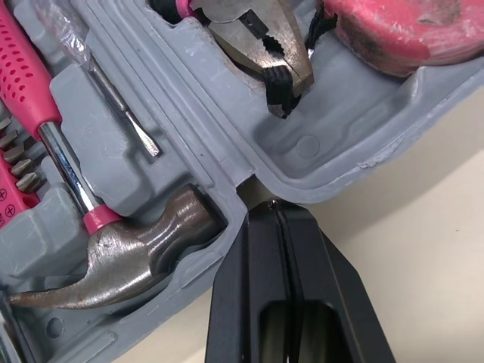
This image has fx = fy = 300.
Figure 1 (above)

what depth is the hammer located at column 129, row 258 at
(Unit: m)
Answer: 0.099 metres
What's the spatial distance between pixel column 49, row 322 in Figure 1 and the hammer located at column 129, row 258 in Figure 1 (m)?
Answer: 0.053 metres
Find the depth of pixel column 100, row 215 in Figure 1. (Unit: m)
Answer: 0.106 metres
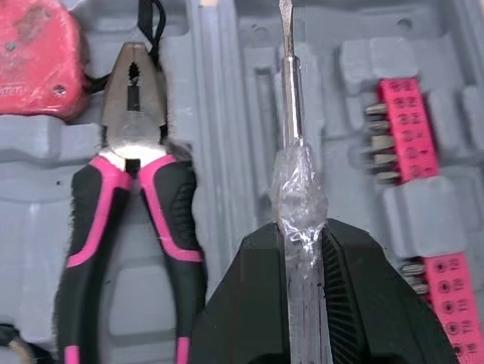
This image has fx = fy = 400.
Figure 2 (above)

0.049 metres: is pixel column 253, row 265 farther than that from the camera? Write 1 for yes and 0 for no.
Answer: 1
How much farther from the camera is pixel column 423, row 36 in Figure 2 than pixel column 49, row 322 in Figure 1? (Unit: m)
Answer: 0.076 metres
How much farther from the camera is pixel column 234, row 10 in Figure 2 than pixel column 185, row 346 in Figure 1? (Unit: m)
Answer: 0.071 metres
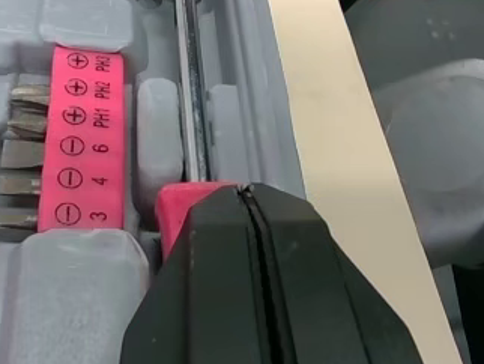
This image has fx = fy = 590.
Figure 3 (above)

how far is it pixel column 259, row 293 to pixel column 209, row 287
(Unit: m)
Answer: 0.006 metres
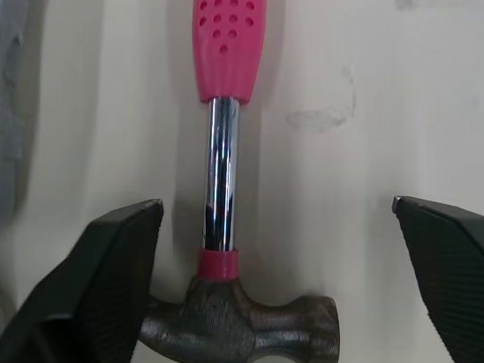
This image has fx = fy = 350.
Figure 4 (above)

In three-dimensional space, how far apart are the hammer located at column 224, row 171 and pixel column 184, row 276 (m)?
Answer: 0.035 metres
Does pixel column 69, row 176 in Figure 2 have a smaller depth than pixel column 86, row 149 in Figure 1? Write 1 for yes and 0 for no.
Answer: 0
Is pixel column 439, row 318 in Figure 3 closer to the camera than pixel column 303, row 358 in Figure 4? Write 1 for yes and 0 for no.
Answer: 0
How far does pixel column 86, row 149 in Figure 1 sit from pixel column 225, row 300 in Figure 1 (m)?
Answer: 0.082 metres
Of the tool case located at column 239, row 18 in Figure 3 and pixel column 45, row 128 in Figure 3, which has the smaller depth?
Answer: Pixel column 45, row 128 in Figure 3
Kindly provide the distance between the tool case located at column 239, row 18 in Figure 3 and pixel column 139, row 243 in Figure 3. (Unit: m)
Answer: 0.062 metres
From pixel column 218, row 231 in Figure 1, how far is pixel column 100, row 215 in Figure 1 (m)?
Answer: 0.043 metres
